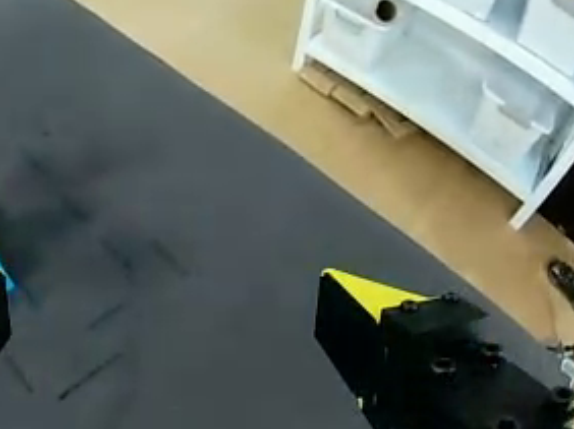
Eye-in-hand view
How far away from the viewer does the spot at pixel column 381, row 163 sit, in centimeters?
Roughly 150.3 centimeters.
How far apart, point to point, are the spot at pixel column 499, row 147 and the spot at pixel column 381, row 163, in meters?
Roughly 0.442 meters.
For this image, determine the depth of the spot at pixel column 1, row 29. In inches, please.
Roughly 19.4 inches.
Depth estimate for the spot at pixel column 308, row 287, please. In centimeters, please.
Roughly 37.8 centimeters.
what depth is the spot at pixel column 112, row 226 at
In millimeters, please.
Roughly 368 millimeters.
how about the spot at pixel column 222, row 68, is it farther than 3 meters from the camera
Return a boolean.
False
